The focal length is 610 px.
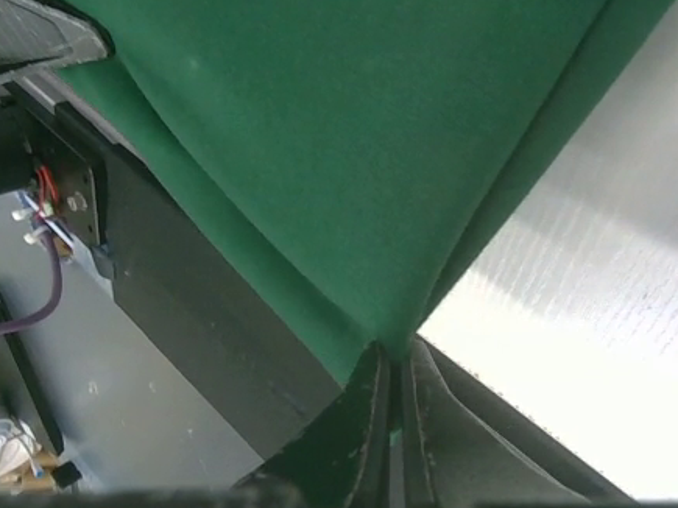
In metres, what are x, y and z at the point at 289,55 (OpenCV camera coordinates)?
(-0.015, -0.056, 0.172)

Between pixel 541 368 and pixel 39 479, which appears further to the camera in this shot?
pixel 39 479

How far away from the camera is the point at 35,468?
0.848 m

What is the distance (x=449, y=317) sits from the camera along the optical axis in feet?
0.802

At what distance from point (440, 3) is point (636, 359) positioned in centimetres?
13.3

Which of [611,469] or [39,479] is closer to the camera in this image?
[611,469]

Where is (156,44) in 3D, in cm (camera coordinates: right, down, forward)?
(-5.8, -6.6, 19.5)

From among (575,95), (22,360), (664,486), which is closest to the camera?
(575,95)

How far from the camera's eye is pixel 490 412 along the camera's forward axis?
248 millimetres

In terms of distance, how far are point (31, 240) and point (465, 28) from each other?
497 millimetres

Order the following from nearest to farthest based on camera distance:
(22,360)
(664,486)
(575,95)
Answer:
(575,95) < (664,486) < (22,360)

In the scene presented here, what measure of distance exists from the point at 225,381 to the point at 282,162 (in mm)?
259

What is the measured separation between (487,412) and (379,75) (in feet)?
0.506

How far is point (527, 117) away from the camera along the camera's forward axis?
0.144 m

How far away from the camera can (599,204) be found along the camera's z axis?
7.28 inches

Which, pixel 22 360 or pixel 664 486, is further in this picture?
pixel 22 360

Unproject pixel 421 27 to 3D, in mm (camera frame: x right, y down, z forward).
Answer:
(21, -58, 154)

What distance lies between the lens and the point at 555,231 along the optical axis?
7.82 inches

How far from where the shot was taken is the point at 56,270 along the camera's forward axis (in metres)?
0.527

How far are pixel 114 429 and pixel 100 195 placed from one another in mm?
301

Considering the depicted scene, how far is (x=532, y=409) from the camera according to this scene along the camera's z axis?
0.233m

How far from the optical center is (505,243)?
0.701 feet

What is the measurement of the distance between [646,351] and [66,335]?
1.801ft
